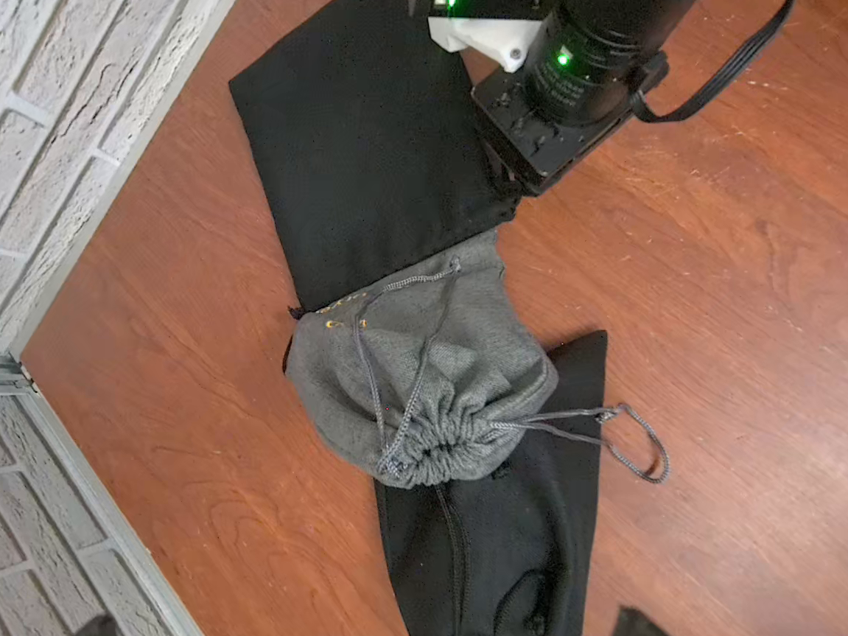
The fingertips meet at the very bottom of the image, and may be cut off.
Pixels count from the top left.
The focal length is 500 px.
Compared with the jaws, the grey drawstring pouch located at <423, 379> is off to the right.
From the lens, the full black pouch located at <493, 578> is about 32.0 cm away.
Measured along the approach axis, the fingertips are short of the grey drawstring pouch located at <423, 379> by 22.6 cm.
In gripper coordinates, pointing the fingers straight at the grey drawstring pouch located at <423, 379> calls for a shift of 3.6 cm to the right and 8.1 cm down.
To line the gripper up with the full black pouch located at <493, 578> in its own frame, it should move 8.0 cm to the right and 18.1 cm down.
